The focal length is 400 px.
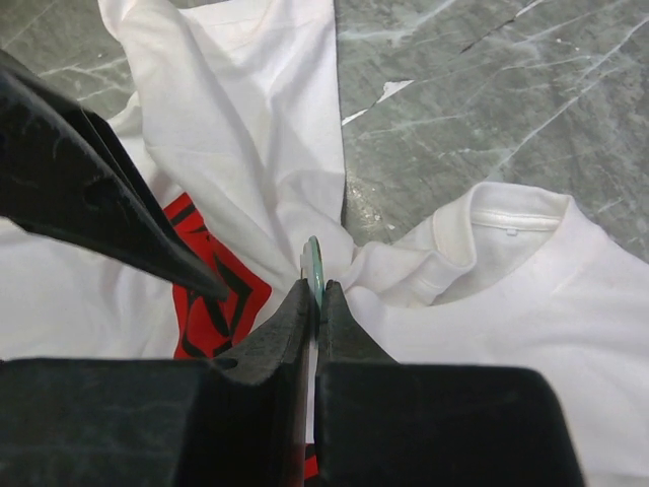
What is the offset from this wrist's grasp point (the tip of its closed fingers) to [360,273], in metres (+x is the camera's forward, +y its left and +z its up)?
(0.071, -0.021, 0.001)

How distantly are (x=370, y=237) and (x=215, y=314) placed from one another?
0.360 ft

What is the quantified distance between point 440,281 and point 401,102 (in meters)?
0.13

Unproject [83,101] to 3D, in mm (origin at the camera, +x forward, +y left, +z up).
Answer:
(309, 195, 110)

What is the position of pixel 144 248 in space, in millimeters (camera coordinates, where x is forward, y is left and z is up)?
(113, 53, -2)

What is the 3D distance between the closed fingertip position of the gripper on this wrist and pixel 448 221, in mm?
119

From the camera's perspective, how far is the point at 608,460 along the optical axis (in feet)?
0.69

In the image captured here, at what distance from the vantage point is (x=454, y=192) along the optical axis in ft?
0.86

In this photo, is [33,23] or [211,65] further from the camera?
[33,23]

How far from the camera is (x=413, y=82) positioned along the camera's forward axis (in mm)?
274

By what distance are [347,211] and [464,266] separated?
8.8 centimetres

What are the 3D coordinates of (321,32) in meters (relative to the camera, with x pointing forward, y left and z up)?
(0.286, 0.007, 0.151)

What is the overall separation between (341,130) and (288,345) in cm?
21.6

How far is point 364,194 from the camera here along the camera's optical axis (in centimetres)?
27.0

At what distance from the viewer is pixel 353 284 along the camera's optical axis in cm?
22.2

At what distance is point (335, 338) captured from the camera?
9.0 cm

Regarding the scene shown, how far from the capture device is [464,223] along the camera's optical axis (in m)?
0.23

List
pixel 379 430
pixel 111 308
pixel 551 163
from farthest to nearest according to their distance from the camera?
pixel 111 308
pixel 551 163
pixel 379 430

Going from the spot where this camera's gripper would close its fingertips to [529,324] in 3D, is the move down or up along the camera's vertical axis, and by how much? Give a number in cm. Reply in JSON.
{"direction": "down", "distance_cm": 2.9}

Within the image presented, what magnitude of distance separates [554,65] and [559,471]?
29.8 cm

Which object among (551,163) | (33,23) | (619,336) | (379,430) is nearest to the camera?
(379,430)

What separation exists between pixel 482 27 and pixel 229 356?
0.929ft

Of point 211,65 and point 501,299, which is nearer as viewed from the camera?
point 501,299

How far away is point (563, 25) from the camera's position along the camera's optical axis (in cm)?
26.3

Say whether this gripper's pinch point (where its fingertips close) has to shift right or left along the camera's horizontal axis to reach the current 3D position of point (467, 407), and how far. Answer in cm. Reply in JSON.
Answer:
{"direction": "right", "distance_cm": 1.6}

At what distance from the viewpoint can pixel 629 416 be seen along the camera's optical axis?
0.22 meters
